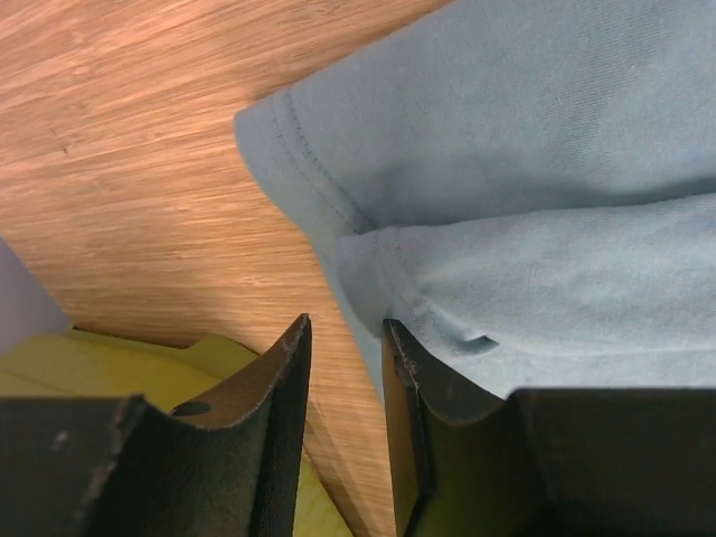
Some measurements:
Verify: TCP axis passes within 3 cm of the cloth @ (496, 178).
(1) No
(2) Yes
1
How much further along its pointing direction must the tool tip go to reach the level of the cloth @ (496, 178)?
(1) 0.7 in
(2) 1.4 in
1
